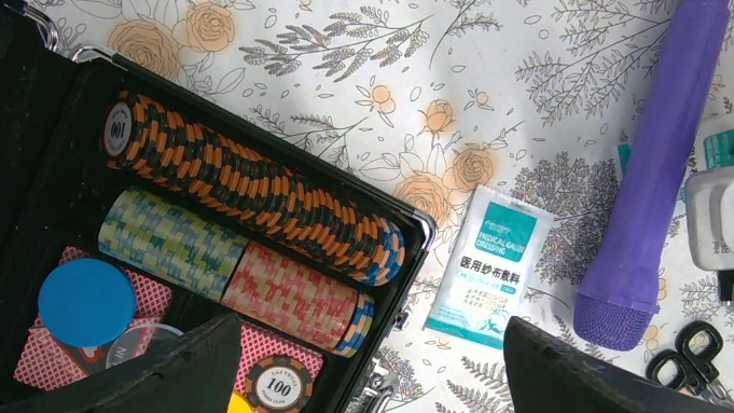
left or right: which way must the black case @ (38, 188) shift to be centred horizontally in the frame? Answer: right
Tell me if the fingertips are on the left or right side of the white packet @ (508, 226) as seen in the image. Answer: left
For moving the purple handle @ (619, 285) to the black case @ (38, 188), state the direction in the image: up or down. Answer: up
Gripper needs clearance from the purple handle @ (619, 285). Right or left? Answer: left
